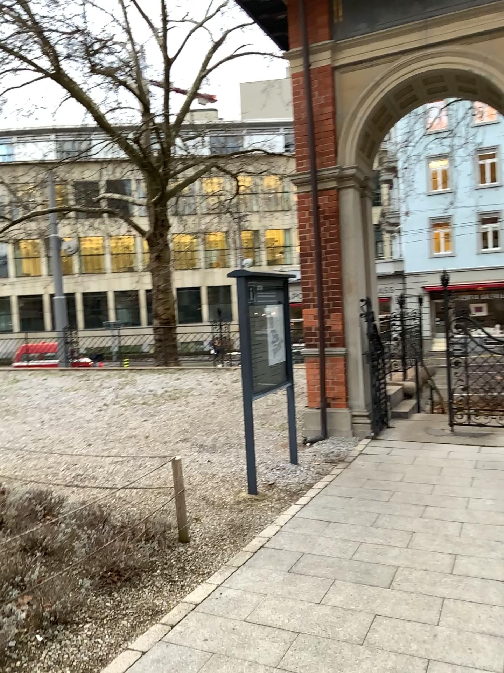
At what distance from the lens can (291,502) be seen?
4.62 meters

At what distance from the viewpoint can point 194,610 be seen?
9.51 feet

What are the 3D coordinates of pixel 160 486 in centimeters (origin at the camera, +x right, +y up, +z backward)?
(-77, -134, -477)

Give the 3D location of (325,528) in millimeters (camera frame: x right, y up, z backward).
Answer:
(531, -1416, -3975)

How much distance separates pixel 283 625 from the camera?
2709mm

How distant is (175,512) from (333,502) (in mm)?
1424

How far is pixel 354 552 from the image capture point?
354 cm

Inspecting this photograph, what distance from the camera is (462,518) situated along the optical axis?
4074mm

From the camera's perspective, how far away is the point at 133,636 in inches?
106

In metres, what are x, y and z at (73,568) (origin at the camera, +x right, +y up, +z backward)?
(-0.98, -1.32, -3.09)

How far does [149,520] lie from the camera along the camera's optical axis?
3.55 metres

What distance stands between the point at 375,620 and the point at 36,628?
167 centimetres

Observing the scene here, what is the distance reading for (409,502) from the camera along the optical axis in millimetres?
4465

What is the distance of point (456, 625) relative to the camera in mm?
2672
